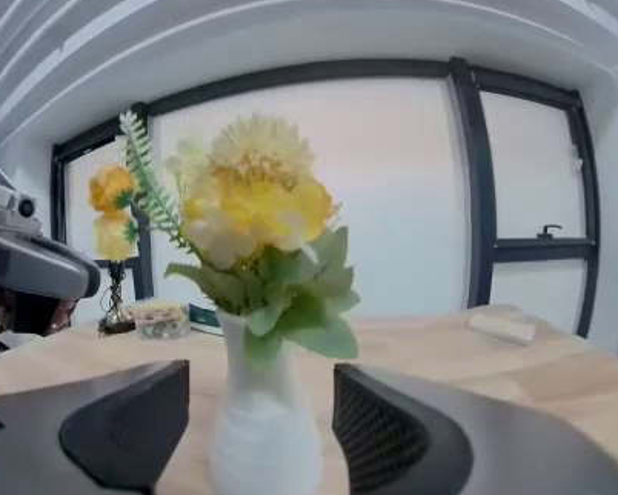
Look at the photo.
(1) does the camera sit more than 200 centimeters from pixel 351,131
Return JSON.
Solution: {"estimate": false}
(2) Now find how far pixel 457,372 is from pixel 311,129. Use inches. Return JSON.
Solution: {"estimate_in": 40.4}
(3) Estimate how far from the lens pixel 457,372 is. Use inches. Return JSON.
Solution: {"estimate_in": 14.7}
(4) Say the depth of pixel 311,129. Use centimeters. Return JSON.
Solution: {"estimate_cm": 101.8}
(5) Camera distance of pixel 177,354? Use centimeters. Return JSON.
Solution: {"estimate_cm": 41.5}
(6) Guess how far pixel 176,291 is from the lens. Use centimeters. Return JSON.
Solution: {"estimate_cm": 101.8}
